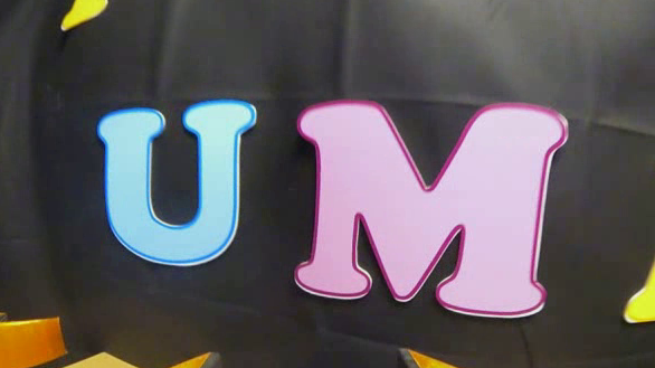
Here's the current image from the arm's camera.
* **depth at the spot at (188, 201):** 58.4 centimeters.
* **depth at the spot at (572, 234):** 42.1 centimeters.
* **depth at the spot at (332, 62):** 50.7 centimeters.
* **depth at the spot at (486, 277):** 45.1 centimeters.
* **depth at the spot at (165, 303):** 61.4 centimeters.
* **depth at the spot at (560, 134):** 41.0 centimeters.
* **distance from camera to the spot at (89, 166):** 64.2 centimeters.
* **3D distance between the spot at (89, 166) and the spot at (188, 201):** 28.3 centimeters.
